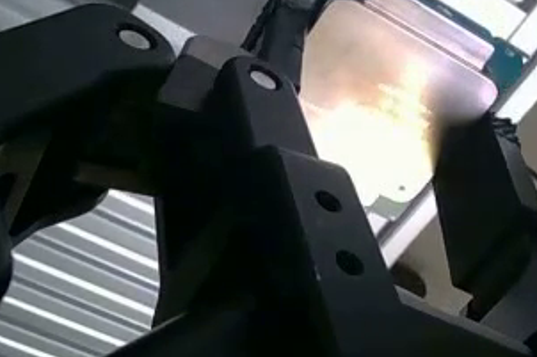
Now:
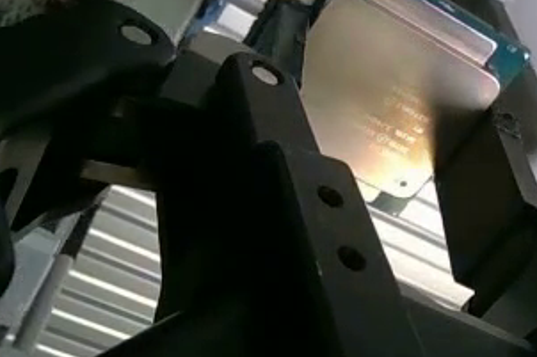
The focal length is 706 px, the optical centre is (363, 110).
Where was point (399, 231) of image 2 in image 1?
hidden
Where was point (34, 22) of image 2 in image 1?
on the gripper
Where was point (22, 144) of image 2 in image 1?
on the gripper
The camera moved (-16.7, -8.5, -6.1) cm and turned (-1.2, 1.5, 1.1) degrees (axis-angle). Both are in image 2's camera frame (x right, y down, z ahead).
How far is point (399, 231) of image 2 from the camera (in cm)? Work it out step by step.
In image 1: hidden, so can't triangulate
Estimated depth ≈ 43.3 cm
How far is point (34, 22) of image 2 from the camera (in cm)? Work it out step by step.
In image 1: it moves with the camera, so can't triangulate
Estimated depth ≈ 9.7 cm
